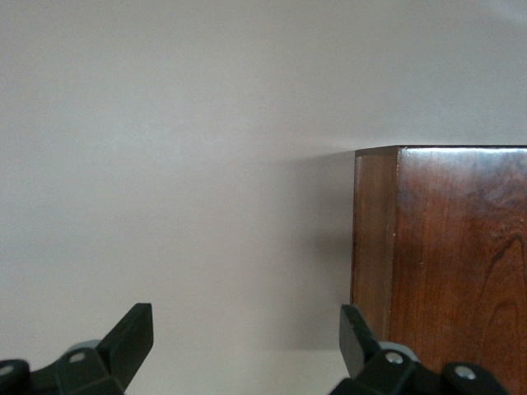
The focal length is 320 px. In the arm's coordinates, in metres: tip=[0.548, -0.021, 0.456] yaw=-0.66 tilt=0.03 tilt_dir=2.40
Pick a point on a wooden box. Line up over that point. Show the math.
Wooden box: at (440, 269)
Where the gripper would land: (267, 212)
Error right in the image ≈ 0.229 m
Error up in the image ≈ -0.053 m
Image right, in the arm's axes = (cos(yaw), sin(yaw)) = (cos(-0.66), sin(-0.66)) = (0.790, -0.613)
Image up, in the arm's axes = (-sin(yaw), cos(yaw)) = (0.613, 0.790)
Move = error right × image right + error up × image up = 0.229 × (0.790, -0.613) + (-0.053) × (0.613, 0.790) = (0.148, -0.182) m
Goal = tip + move = (0.548, -0.021) + (0.148, -0.182) = (0.696, -0.203) m
Length of the move = √(0.148² + (-0.182)²) = 0.235 m
Lined up before moving (within 0.02 m)? 0.235 ≥ 0.02, so no
